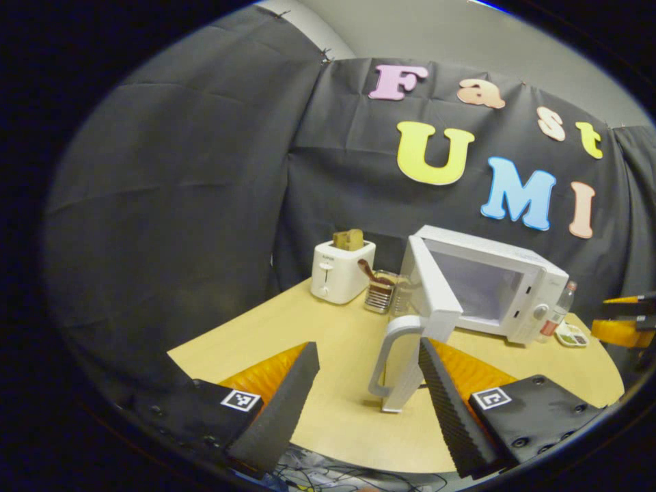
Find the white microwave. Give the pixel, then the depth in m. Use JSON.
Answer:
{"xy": [511, 287], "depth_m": 0.430}

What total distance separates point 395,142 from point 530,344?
1063mm

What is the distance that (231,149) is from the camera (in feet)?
2.387

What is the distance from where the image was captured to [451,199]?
2.693 feet

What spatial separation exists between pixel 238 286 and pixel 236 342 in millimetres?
528

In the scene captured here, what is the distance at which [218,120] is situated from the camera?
618 mm

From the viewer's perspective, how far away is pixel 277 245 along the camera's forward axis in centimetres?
112.6

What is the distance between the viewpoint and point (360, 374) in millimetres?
363

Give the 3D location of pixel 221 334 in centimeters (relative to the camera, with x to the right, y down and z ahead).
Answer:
(-25.9, 22.7, 42.9)

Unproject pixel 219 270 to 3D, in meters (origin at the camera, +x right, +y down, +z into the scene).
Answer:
(-0.450, 0.110, 0.809)

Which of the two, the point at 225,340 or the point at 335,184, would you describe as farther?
the point at 335,184

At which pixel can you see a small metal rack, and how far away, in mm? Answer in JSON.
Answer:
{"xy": [381, 290], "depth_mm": 604}

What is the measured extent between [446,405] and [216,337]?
0.496m

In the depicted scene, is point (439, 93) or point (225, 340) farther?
point (439, 93)

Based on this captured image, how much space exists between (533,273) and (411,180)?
67.4 cm

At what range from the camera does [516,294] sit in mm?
382

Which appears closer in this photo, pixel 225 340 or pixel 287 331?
pixel 225 340

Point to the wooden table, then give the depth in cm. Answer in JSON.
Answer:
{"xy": [313, 321], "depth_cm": 54.7}

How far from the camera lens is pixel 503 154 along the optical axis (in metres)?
0.678

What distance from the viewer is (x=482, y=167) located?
735 millimetres

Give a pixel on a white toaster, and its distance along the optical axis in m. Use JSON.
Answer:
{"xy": [340, 270], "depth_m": 0.609}
